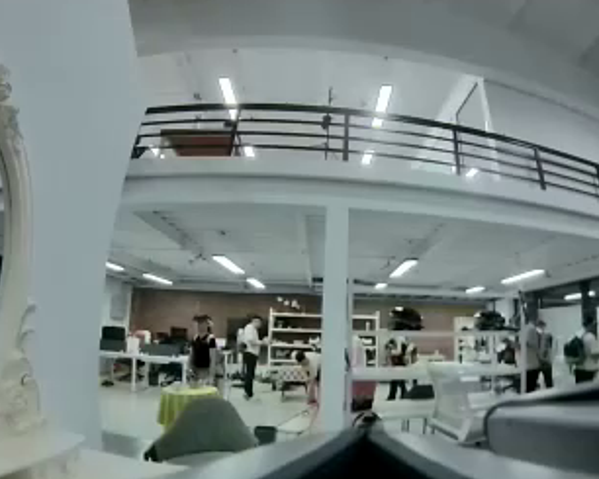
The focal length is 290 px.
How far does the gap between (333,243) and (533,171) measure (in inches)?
122.24

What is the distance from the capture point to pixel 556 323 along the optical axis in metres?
4.553

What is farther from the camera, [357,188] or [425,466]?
[357,188]

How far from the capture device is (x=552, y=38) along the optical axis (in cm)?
302.2

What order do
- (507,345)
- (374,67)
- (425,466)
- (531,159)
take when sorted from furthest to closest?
(374,67) > (531,159) > (507,345) > (425,466)

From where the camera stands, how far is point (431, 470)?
0.190 ft

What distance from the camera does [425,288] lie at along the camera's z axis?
546.5 centimetres

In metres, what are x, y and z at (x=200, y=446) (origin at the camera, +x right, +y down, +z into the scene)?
(-0.497, 0.934, 1.164)

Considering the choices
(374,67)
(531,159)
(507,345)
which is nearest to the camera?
(507,345)

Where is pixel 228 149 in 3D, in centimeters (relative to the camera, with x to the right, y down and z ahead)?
(-83.3, -104.3, 344.7)

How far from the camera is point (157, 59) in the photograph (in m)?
4.257

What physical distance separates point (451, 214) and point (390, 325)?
142.5 cm

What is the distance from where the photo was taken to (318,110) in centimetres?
368.9

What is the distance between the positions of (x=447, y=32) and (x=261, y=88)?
2793mm

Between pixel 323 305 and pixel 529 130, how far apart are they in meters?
4.235

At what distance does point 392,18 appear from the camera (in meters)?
3.422

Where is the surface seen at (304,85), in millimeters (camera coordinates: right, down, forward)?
(19, -2365, 4384)

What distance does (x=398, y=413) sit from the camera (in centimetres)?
226.8

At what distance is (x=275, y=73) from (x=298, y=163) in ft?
6.839

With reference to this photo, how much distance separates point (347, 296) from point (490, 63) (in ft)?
12.841

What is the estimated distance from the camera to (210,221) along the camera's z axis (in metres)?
4.207

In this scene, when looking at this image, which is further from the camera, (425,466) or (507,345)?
(507,345)

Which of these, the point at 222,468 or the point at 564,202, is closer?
the point at 222,468
